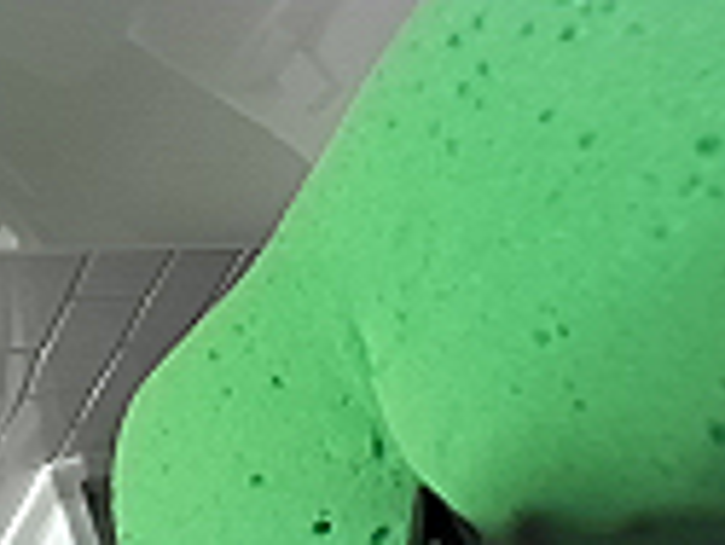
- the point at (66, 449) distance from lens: 69.2 centimetres
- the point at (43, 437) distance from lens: 64.9 centimetres
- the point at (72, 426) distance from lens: 66.1 centimetres
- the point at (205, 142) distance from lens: 24.3 centimetres
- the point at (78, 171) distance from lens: 22.3 centimetres
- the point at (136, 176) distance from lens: 24.0 centimetres
